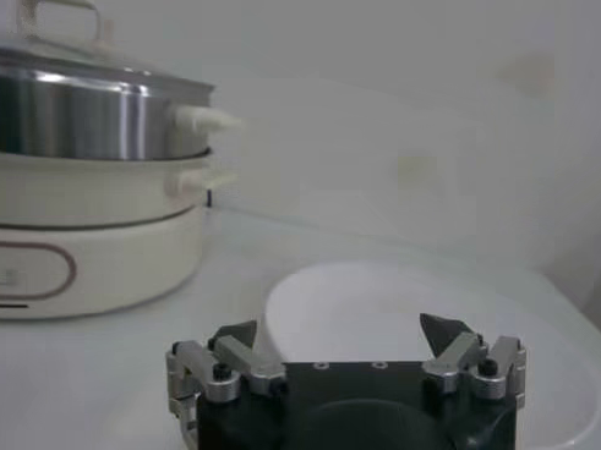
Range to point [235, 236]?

653 millimetres, roughly.

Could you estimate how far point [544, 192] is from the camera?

The depth is 669 millimetres.

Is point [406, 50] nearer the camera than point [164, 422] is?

No

